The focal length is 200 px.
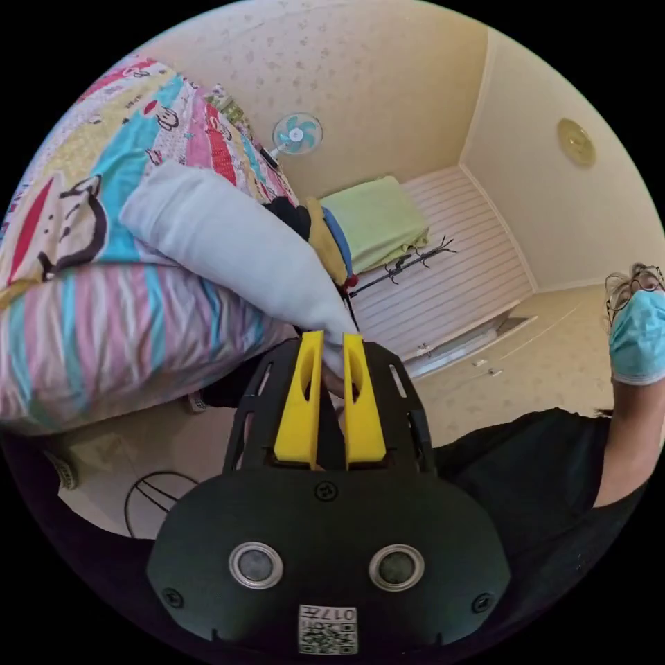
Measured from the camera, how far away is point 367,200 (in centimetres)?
228.8

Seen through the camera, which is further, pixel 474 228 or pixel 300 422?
pixel 474 228

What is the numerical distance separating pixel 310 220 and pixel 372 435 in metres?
0.834

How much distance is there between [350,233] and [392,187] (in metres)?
1.043

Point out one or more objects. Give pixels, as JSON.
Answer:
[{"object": "bed", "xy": [104, 346]}]

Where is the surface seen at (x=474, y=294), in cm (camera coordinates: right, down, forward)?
(207.0, -65.6, 243.6)

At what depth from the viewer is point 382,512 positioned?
1.58 inches

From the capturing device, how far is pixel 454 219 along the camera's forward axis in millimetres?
2421

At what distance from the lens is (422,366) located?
7.710 ft

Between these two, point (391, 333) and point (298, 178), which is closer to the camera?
point (298, 178)

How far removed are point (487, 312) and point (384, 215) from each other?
2057 mm

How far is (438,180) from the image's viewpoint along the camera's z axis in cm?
239.8

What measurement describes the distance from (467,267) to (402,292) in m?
1.130

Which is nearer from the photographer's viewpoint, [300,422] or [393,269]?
[300,422]

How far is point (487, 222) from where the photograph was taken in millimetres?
2285

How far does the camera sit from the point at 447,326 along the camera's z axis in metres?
2.594

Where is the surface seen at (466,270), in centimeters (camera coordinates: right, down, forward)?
(196.4, -102.6, 244.7)

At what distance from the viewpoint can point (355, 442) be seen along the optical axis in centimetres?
6.5
